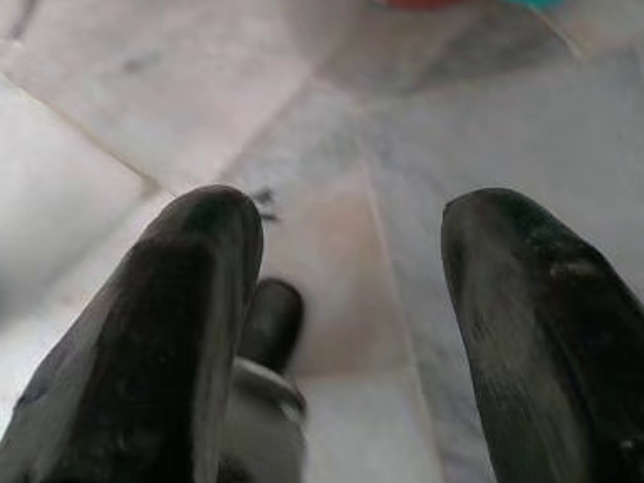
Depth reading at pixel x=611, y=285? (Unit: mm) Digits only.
73
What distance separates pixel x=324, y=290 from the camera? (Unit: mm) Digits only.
643
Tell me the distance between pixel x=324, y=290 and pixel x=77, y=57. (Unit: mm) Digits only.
326
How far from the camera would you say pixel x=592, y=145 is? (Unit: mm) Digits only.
643
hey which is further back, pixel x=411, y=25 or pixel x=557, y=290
pixel x=411, y=25
